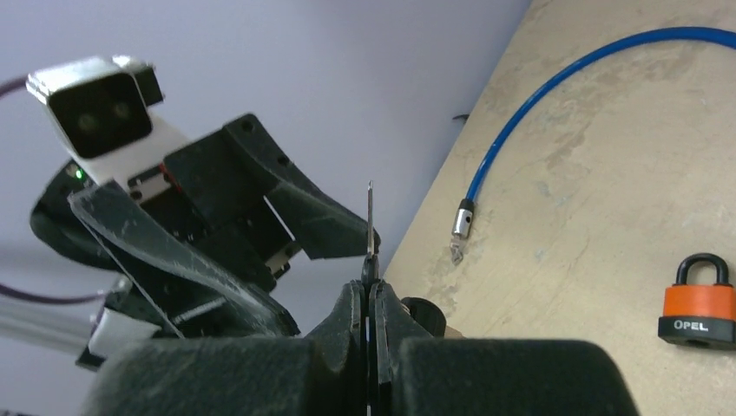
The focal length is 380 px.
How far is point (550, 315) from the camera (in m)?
0.395
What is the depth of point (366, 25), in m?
0.687
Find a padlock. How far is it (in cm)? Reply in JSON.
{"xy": [699, 315], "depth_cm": 26.6}
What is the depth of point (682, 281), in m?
0.294
